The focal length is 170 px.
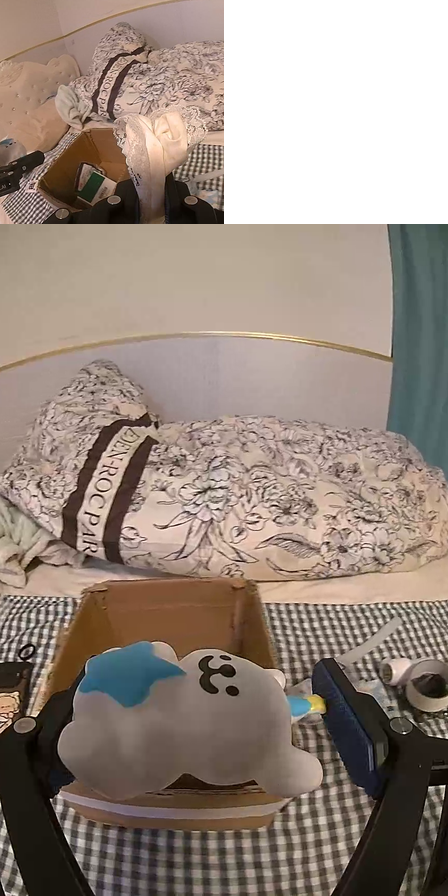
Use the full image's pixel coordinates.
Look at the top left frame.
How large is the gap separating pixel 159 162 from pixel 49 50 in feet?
6.356

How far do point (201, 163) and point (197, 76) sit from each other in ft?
1.155

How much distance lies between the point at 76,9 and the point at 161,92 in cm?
150.8

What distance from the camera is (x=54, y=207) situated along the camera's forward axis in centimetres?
36.4

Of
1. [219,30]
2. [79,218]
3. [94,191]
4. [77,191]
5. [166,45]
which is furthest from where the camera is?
[166,45]

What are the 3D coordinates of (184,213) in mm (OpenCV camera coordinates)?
(31, 46, 61)

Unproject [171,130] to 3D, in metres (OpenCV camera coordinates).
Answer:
(0.034, 0.011, 0.093)

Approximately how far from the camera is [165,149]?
8.8cm

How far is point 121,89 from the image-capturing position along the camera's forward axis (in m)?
0.720

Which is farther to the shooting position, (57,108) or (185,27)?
(185,27)

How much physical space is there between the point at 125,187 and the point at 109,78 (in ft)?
2.279

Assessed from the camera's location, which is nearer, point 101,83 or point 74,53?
point 101,83

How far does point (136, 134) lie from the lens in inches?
3.51

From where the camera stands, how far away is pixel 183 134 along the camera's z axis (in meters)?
0.093

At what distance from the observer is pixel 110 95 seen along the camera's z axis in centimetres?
73.7

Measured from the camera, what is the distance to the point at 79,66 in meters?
1.942

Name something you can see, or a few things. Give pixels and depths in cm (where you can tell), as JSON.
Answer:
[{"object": "cream lace cloth", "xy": [157, 148]}, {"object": "box", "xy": [86, 159], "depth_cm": 55.9}, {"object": "green-and-white carton", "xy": [94, 184], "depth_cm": 40.1}]

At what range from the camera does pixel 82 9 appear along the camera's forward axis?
152.2 centimetres
